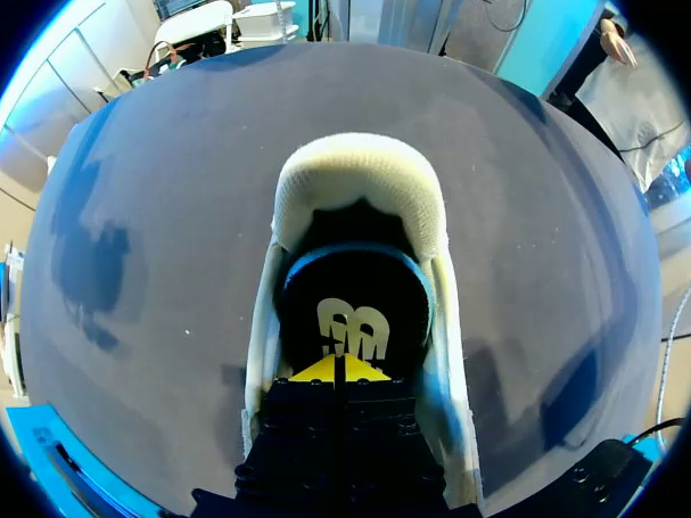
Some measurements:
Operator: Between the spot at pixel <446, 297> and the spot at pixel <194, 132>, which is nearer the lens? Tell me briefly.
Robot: The spot at pixel <446, 297>, I think.
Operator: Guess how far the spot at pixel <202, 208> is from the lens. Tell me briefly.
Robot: About 17.5 centimetres.
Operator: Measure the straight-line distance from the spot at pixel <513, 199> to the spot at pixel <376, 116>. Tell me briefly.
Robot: roughly 15.5 centimetres
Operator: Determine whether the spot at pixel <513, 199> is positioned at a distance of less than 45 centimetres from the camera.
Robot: yep
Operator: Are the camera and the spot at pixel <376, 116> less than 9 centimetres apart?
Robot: nope
